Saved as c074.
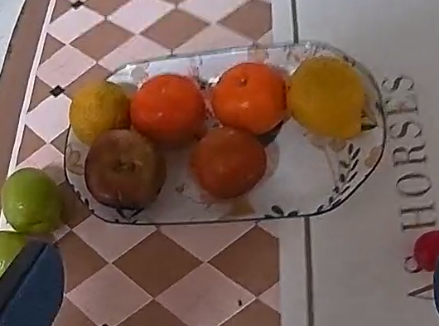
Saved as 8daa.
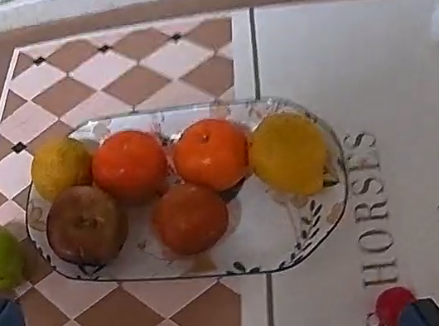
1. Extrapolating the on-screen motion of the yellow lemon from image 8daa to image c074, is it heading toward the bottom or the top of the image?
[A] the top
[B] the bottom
[A] the top
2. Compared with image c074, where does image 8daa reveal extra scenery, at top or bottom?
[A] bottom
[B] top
[B] top
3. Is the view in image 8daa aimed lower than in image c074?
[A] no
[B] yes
[A] no
